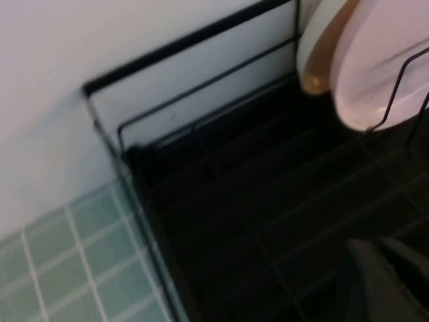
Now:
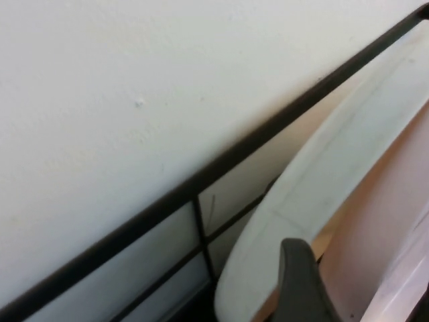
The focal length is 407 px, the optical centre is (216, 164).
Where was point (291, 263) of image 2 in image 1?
on the gripper
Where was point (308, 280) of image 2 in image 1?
on the gripper
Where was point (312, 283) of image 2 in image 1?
on the gripper
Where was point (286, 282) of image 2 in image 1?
on the gripper
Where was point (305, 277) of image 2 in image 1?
on the gripper
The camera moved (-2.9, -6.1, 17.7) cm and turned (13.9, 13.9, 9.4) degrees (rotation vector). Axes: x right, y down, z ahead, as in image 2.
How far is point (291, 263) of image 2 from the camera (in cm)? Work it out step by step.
Match in image 1: it moves with the camera, so can't triangulate
Depth by eye ≈ 9.6 cm
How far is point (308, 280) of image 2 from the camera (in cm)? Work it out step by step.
Match in image 1: it moves with the camera, so can't triangulate
Depth by eye ≈ 8.9 cm
